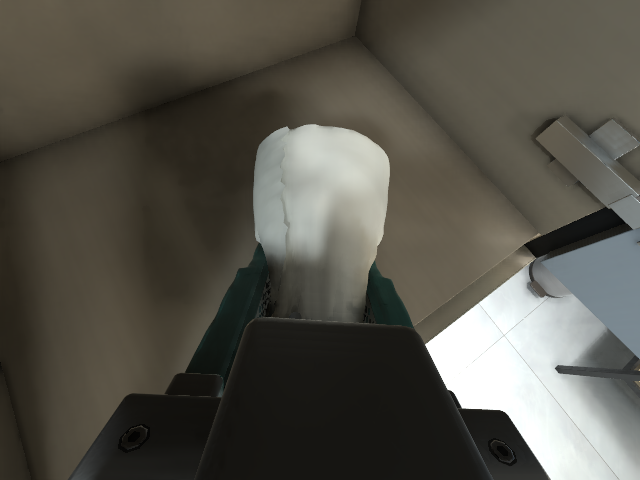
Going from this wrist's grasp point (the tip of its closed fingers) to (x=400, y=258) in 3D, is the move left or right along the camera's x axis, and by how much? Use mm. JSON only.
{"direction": "right", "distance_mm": 70}

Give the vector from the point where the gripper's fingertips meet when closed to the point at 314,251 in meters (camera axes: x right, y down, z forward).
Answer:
(0.001, -0.004, -0.054)

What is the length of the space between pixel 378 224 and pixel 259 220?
0.185 ft

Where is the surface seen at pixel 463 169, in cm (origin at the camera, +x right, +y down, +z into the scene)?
(13.8, -6.8, 26.9)

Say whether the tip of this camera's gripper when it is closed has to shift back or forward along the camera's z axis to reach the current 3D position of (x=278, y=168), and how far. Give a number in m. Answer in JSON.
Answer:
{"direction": "back", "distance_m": 0.038}

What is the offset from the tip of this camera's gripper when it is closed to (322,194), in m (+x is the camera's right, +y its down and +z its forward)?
(0.004, -0.029, -0.046)

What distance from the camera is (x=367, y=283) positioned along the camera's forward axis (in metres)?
0.119

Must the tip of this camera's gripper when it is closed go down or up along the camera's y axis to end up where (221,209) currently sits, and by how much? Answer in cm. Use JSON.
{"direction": "up", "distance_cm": 3.4}

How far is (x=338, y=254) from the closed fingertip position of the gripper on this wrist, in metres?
0.057

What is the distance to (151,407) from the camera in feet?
0.178

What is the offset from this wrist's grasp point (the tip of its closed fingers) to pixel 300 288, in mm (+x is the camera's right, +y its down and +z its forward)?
(-4, 10, -59)

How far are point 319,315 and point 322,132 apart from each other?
87 mm

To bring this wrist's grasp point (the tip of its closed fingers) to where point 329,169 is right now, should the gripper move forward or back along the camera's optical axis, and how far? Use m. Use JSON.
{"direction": "back", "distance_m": 0.039}

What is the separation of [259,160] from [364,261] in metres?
0.077

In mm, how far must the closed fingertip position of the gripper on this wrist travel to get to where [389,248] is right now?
89

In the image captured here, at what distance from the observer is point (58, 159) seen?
236mm

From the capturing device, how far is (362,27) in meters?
0.309

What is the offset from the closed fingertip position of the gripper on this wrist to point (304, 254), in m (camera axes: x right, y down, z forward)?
(-0.003, -0.003, -0.053)

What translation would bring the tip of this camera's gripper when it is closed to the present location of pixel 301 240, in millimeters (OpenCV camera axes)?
(-4, -9, -51)

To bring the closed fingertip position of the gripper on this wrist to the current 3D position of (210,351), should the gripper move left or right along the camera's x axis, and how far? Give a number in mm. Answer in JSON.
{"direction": "left", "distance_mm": 28}
